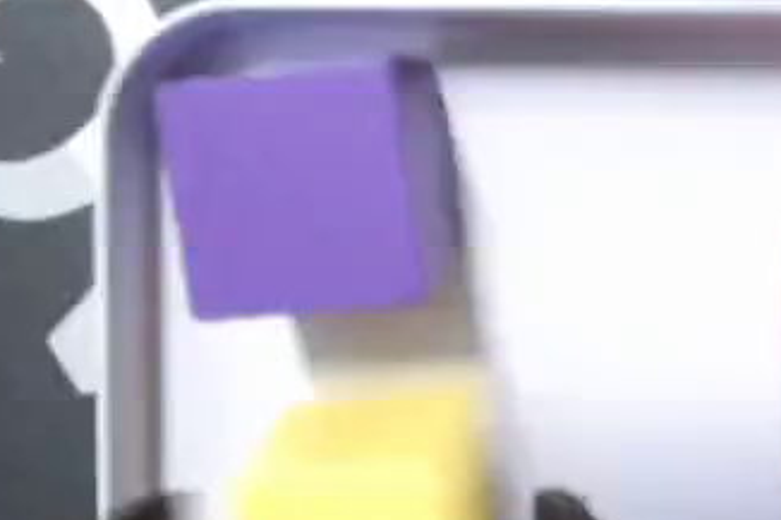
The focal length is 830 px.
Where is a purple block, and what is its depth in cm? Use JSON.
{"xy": [298, 190], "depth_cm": 10.1}
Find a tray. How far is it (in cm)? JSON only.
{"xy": [624, 32], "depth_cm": 12.2}
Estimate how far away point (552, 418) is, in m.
0.128
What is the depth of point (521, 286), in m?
0.128
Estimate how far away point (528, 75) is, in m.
0.125
